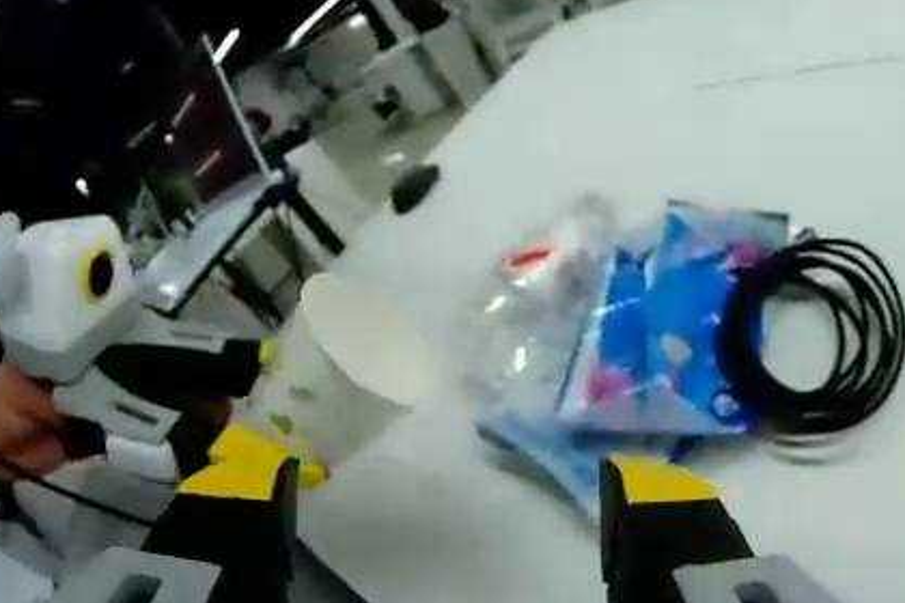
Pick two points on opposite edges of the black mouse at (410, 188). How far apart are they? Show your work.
Actual span ≈ 8.6 cm
Endpoints: (393, 206), (434, 165)
Span in the image = √((434 - 393)² + (206 - 165)²) = 58 px
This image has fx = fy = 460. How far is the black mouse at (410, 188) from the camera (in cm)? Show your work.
Distance = focal length · actual span / span in the image = 460 · 8.6 / 58 = 68.2 cm
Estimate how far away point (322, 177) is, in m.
2.028
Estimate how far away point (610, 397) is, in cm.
19.3
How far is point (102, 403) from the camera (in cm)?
15.3
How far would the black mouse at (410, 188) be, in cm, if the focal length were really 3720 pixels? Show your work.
Distance = focal length · actual span / span in the image = 3720 · 8.6 / 58 = 551.6 cm
